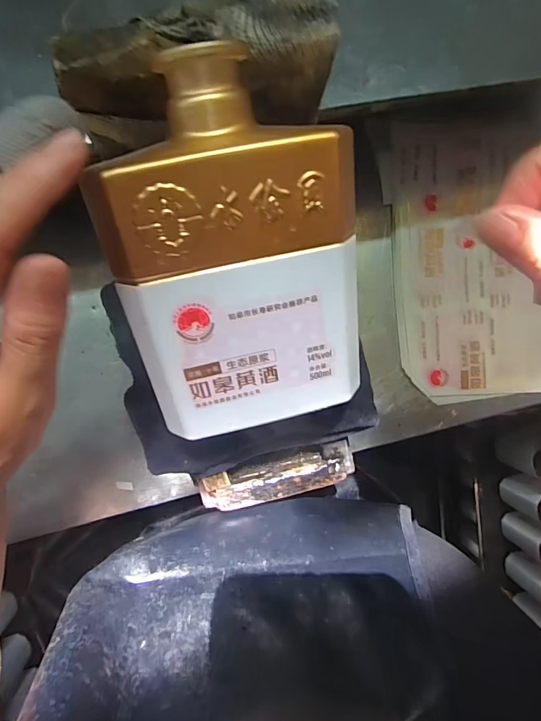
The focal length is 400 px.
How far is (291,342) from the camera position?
0.198 m

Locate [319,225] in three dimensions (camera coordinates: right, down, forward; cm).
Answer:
(2.1, -5.8, 17.2)

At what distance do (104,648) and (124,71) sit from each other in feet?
0.823

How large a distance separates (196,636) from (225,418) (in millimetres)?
109

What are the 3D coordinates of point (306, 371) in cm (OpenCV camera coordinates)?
(1.8, 0.6, 20.8)

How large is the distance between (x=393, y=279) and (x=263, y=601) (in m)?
0.281

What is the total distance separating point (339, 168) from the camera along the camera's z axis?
0.538 ft

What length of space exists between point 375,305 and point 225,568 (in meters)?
0.254

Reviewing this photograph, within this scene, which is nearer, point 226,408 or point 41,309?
point 41,309

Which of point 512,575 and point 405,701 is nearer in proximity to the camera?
point 405,701

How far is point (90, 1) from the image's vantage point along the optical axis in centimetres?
22.6

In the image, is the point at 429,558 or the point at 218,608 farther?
the point at 429,558

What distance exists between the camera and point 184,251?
0.167 m

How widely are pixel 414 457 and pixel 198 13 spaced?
2.659ft

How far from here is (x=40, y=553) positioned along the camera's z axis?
39.4 centimetres

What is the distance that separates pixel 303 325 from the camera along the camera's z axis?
0.195m

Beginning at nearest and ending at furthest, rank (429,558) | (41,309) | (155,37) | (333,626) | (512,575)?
(41,309) < (155,37) < (333,626) < (429,558) < (512,575)

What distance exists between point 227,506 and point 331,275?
17.5 cm

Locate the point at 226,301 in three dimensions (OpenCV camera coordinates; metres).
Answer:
(-0.020, -0.027, 0.182)

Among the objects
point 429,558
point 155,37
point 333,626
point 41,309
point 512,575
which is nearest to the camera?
point 41,309

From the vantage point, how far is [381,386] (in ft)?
1.208

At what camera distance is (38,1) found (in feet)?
0.737

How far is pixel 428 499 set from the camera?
2.763 ft
